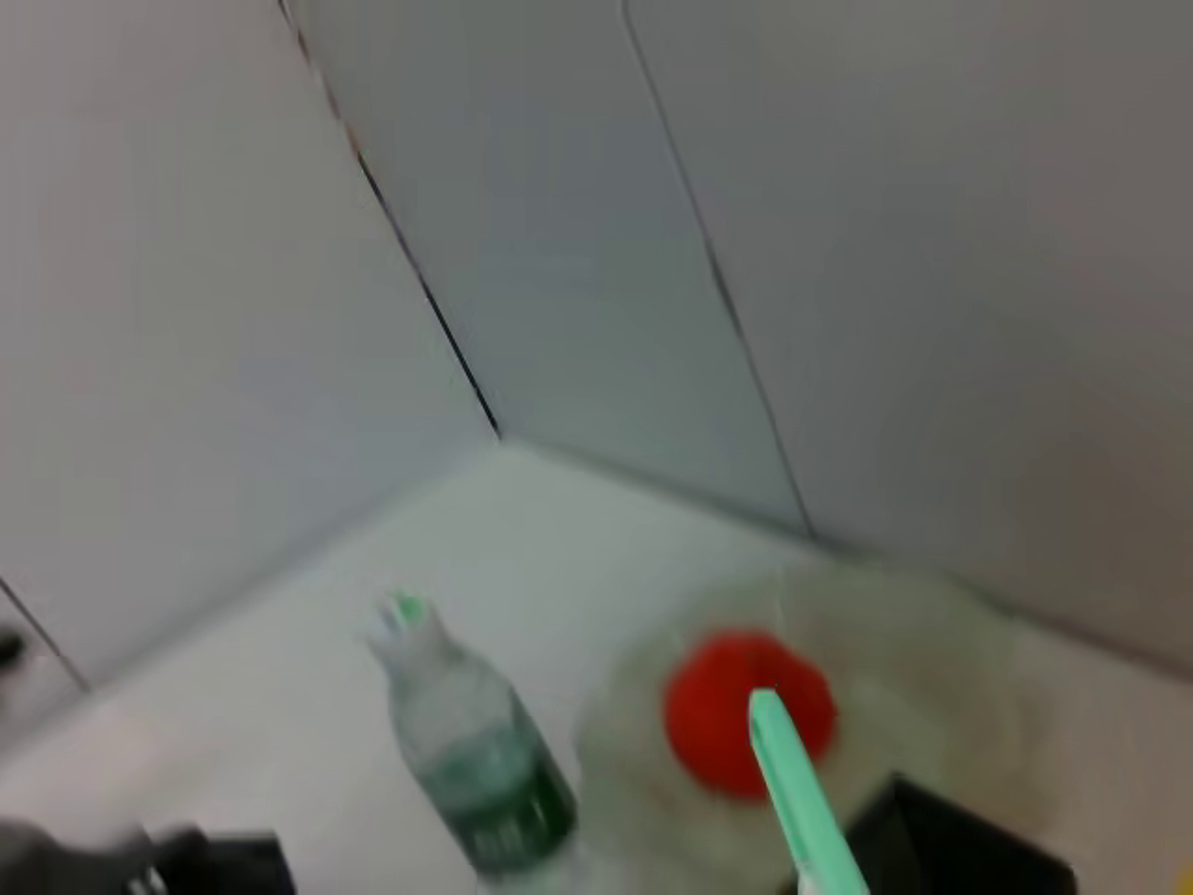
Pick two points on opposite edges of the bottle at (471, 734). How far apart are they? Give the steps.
Actual size: about 5.6 cm
Edges: (413, 770), (521, 704)
Apparent size = sqrt((521 - 413)^2 + (770 - 704)^2) = 127 px
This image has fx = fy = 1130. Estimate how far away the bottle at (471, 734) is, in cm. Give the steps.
Distance from the camera = focal length * actual size / apparent size = 1130 * 5.6 / 127 = 49.8 cm
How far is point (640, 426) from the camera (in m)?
0.835
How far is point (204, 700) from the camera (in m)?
0.812
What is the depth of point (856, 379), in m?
0.603
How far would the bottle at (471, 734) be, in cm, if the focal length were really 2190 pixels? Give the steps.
Distance from the camera = focal length * actual size / apparent size = 2190 * 5.6 / 127 = 96.6 cm
